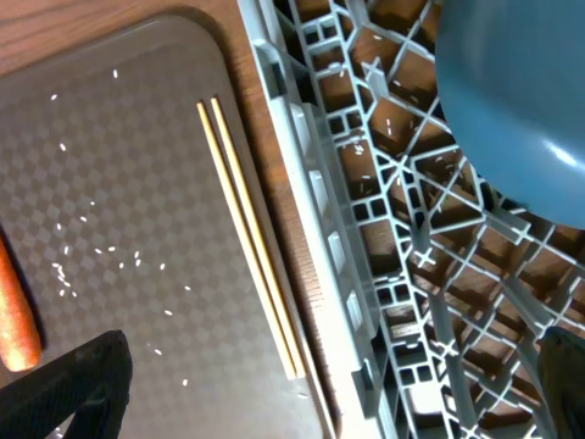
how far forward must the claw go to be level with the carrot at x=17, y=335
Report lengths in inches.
8.0 inches.

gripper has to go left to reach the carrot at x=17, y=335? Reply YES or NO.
YES.

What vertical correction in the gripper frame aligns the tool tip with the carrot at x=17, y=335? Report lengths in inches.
6.8 inches down.

